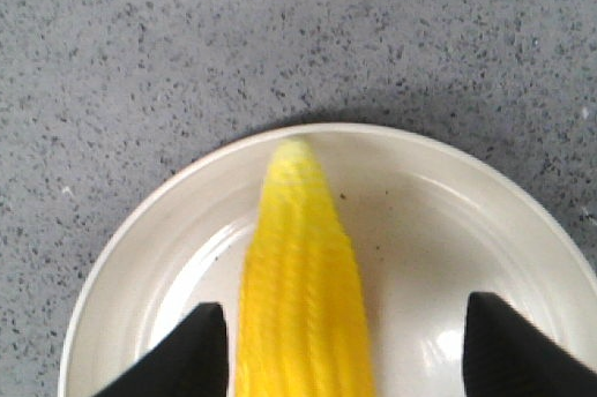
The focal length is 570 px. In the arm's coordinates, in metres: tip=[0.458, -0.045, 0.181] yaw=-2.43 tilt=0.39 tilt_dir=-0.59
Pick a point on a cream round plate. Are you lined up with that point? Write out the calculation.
Cream round plate: at (441, 227)
Going straight down, the gripper lands at: (364, 281)
Error right in the picture ≈ 0.027 m
Error up in the picture ≈ 0.018 m
Picture right, in the arm's axes = (cos(yaw), sin(yaw)) = (cos(-2.43), sin(-2.43)) = (-0.757, -0.653)
Picture up, in the arm's axes = (-sin(yaw), cos(yaw)) = (0.653, -0.757)
Move = error right × picture right + error up × picture up = 0.027 × (-0.757, -0.653) + 0.018 × (0.653, -0.757) = (-0.009, -0.031) m
Goal = tip + move = (0.458, -0.045) + (-0.009, -0.031) = (0.449, -0.076) m
Distance to move = √((-0.009)² + (-0.031)²) = 0.032 m
Lined up (within 0.02 m)? 0.032 ≥ 0.02, so no
